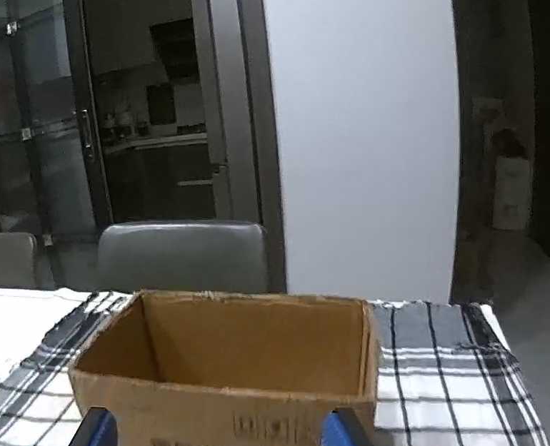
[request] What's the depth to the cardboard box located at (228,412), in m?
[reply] 0.27 metres
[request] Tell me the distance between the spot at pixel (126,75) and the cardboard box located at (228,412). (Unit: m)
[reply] 3.94 metres
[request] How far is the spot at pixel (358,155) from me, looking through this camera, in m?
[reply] 1.39 metres
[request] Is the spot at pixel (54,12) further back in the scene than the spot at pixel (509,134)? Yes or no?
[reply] no
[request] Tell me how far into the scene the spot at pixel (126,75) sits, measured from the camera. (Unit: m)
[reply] 3.69 metres
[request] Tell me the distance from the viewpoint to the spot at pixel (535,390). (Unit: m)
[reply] 1.41 metres
